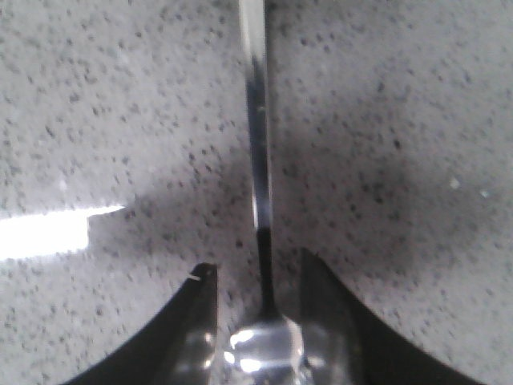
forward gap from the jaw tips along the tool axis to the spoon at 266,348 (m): 0.02
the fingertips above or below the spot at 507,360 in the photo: above
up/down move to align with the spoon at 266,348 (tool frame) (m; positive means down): 0.04
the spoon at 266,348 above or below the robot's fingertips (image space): below
